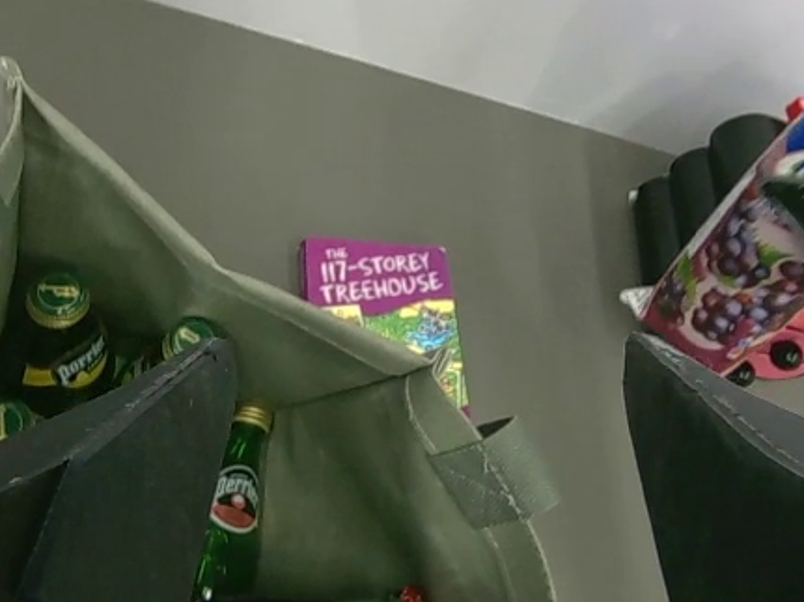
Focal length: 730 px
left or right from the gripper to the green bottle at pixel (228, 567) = Left
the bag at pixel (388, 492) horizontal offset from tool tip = Left 0.018 m
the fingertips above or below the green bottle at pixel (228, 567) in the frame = Above
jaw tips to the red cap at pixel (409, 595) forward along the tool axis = 0.021 m
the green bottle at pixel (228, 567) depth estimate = 0.451 m
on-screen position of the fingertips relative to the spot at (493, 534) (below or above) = Above
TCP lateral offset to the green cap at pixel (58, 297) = Left 0.180 m
